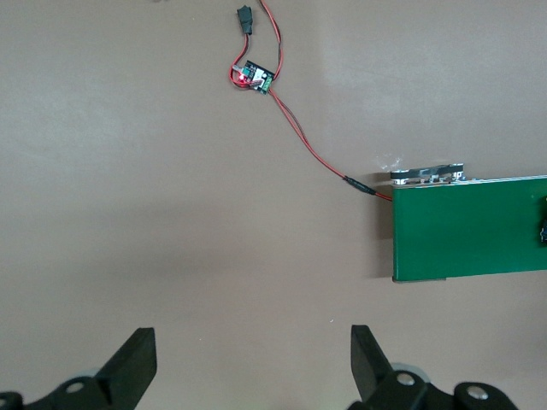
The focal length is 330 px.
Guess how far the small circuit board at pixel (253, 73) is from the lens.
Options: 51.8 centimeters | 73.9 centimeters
51.8 centimeters
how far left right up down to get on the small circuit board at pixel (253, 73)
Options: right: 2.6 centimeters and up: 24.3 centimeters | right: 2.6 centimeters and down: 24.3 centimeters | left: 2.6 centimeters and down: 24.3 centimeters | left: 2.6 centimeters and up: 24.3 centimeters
left: 2.6 centimeters and up: 24.3 centimeters
